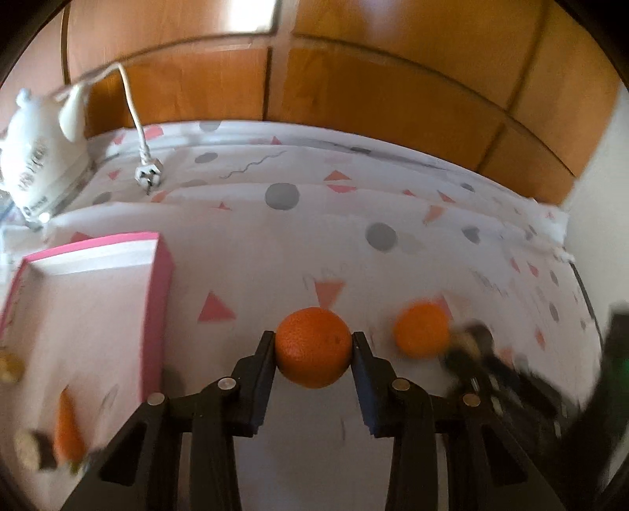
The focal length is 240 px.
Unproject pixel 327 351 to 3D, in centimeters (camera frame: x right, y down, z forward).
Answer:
(0.6, 3.1, 9.3)

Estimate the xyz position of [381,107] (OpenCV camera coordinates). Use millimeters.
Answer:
(96, -232, 270)

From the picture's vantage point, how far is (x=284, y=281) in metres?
0.171

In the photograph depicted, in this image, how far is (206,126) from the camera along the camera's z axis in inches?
9.69

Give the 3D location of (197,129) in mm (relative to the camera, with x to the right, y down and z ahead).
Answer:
(-149, -186, 245)

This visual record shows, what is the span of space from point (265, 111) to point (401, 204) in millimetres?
224

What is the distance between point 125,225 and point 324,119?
0.919 feet

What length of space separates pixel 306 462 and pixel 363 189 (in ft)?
0.715

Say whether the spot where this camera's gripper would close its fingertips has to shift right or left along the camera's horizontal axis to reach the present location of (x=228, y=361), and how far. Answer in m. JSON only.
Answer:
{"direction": "left", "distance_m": 0.049}

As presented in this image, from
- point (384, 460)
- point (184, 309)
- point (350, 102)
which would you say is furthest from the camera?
point (350, 102)

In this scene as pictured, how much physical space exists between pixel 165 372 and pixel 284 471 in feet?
0.292

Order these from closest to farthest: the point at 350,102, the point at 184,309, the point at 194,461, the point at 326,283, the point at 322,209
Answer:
the point at 194,461 < the point at 184,309 < the point at 326,283 < the point at 322,209 < the point at 350,102

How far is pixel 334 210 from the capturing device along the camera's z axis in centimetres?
21.4

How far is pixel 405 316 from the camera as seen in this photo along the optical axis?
14.8cm

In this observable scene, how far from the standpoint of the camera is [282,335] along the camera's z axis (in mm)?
99

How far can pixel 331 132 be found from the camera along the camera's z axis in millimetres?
287

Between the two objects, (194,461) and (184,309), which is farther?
(184,309)

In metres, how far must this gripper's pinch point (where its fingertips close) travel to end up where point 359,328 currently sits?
0.044

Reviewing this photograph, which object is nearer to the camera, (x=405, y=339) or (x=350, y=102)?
(x=405, y=339)

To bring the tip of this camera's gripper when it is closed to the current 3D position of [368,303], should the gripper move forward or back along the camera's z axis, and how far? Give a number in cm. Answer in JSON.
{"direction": "forward", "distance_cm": 4.3}

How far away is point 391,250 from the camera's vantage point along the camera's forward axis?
0.208 metres

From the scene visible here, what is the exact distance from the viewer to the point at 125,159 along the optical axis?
23.4cm

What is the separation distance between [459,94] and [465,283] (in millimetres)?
286

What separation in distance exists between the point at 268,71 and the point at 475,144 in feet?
1.132

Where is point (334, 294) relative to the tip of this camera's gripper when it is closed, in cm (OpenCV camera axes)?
(1.6, -2.0, 4.3)

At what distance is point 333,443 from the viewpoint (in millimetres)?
112

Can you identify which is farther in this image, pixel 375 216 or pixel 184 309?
pixel 375 216
